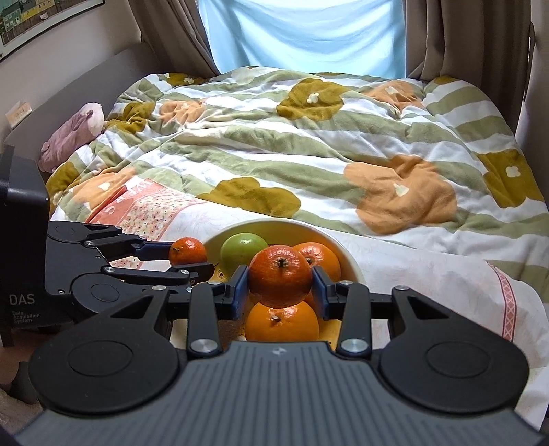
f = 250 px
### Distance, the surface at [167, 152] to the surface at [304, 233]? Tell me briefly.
80.8cm or so.

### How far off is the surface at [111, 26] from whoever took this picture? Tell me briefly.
Approximately 101.8cm.

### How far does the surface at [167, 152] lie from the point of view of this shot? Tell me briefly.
89.3cm from the camera.

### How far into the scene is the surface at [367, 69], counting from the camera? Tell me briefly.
Roughly 114.7cm.

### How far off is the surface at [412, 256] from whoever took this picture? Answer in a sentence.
The surface at [412, 256] sits about 26.3cm away.

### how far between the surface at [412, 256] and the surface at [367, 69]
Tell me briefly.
Approximately 123.4cm.

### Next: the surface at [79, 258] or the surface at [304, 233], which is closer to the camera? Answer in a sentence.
The surface at [79, 258] is closer.

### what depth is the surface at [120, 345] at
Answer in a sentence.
The camera is 5.0cm from the surface at [120, 345].

